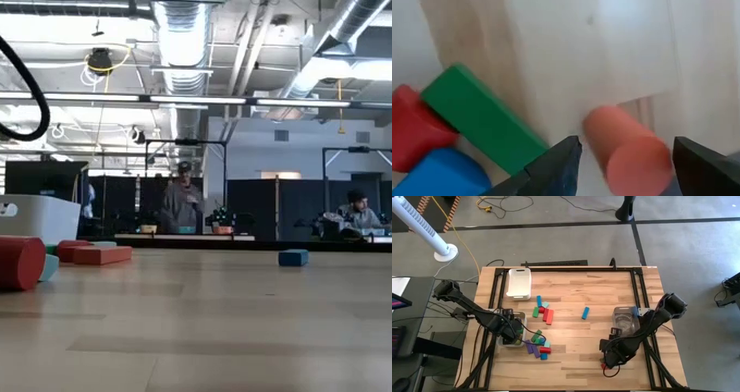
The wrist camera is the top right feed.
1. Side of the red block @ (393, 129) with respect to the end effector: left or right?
left
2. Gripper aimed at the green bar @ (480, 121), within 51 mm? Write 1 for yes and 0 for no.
0
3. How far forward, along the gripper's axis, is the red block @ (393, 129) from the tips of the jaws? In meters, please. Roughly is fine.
approximately 0.01 m
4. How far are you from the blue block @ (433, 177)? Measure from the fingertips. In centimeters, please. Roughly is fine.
approximately 9 cm
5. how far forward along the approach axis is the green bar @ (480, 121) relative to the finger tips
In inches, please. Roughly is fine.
approximately 1 in
